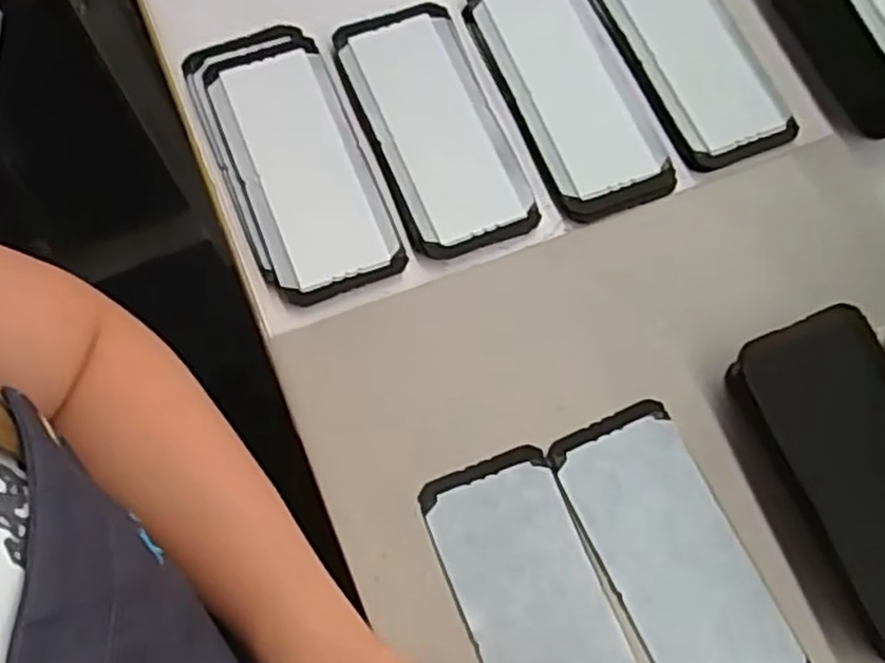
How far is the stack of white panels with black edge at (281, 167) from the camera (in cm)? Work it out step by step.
Edge pixels: (236, 39), (346, 293)
Real span ≈ 15.8 cm
Apparent span = √((346 - 236)² + (293 - 39)²) = 277 px
Focal length ≈ 750 px
Depth = focal length × real span / apparent span = 750 × 15.8 / 277 = 42.8 cm
